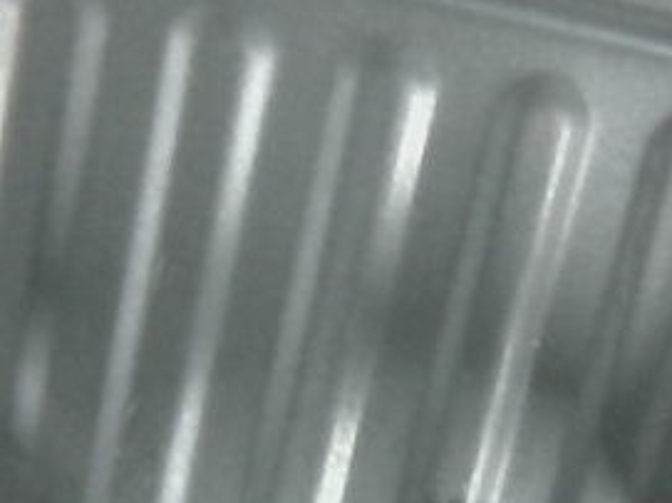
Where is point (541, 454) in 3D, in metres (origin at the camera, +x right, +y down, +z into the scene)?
(0.027, 0.027, 0.153)

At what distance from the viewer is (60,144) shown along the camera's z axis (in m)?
0.14

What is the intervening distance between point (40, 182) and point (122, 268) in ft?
0.05

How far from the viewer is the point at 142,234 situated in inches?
5.75

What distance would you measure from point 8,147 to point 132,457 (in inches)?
1.68

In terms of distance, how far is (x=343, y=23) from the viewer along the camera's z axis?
0.14m

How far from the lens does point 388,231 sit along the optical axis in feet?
0.48

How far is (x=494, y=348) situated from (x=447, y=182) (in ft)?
0.07

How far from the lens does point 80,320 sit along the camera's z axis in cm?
14.8

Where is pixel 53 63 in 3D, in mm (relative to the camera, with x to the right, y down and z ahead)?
(-34, -23, 142)

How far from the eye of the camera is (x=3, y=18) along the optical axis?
0.14 meters

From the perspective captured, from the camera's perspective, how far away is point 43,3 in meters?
0.14

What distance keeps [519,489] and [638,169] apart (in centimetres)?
4.5

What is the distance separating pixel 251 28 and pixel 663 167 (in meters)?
0.06

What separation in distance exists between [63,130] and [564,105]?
0.203 ft

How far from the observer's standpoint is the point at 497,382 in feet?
0.49

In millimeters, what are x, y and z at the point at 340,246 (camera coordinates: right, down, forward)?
(1, -1, 147)

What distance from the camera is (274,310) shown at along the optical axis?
0.15 metres
